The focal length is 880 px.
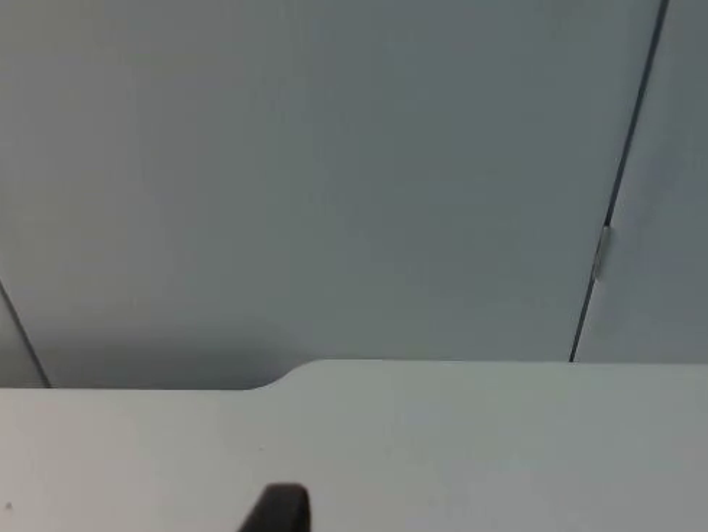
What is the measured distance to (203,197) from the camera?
568 millimetres

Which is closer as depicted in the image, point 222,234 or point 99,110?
point 99,110

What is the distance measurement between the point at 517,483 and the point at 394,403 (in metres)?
0.106

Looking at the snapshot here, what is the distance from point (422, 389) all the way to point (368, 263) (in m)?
0.111

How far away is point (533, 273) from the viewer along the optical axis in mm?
597

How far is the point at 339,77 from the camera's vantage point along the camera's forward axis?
1.628ft

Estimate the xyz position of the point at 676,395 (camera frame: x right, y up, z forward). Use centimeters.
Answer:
(23.2, -9.3, 63.4)

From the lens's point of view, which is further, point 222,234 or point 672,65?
point 222,234

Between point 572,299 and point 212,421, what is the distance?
26.9 cm

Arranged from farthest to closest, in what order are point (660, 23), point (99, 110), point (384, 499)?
point (384, 499) > point (99, 110) > point (660, 23)

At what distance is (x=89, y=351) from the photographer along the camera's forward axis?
2.259 feet

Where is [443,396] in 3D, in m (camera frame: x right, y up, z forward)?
(0.066, -0.095, 0.639)

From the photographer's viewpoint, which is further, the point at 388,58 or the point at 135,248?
the point at 135,248

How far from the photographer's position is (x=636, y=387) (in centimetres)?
64.0

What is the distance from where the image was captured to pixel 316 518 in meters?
0.566

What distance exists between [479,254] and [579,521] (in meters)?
0.184

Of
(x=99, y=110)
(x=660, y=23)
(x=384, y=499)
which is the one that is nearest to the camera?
(x=660, y=23)

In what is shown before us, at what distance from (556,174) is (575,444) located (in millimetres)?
192

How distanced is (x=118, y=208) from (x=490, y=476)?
11.93 inches

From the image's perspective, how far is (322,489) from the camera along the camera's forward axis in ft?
1.914

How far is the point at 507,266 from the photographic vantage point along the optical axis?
1.950ft

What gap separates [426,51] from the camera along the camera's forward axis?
482 mm

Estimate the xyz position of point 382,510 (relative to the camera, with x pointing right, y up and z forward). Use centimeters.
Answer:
(1.9, -16.0, 56.9)
